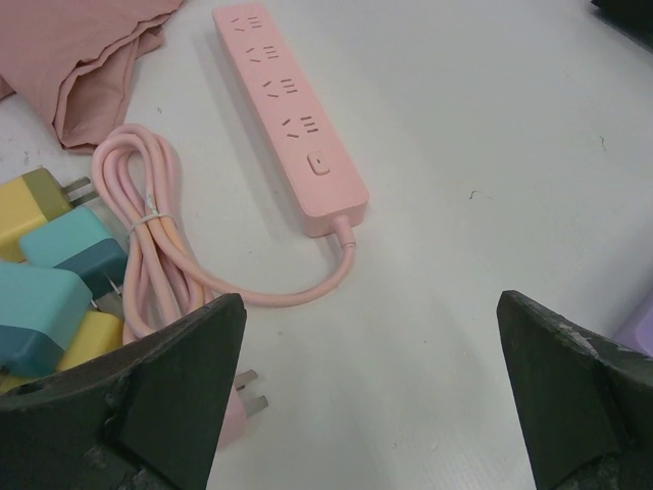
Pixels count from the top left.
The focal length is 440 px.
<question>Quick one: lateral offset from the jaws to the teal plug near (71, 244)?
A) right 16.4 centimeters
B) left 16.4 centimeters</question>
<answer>B</answer>
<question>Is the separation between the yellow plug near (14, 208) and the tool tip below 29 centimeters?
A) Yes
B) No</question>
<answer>A</answer>
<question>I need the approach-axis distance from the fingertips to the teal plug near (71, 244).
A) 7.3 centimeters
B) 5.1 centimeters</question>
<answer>A</answer>
